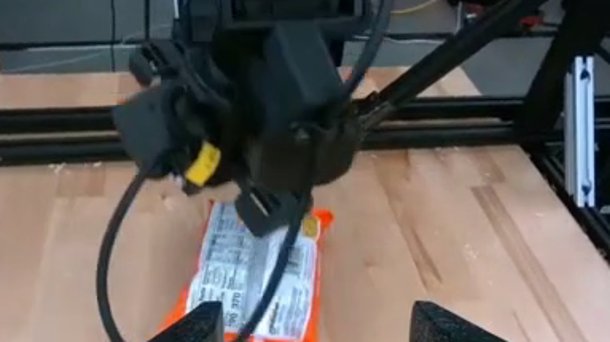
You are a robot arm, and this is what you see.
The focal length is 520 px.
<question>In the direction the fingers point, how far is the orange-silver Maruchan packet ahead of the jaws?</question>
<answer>Roughly 11.1 inches.</answer>
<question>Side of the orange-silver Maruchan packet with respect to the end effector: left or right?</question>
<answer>From what I can see, left.</answer>
